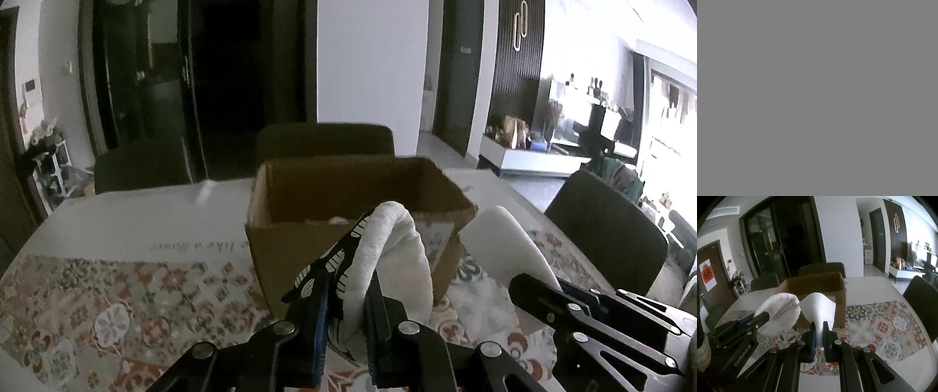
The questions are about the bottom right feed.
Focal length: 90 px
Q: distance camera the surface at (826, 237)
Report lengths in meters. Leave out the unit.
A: 1.125
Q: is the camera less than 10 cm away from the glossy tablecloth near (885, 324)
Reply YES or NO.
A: NO
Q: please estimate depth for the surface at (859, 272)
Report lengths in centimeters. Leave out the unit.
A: 139.5
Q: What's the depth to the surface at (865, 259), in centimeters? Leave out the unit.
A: 294.7
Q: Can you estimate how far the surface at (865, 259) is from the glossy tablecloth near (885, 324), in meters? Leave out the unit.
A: 3.459
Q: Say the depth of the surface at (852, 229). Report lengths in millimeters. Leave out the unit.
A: 996
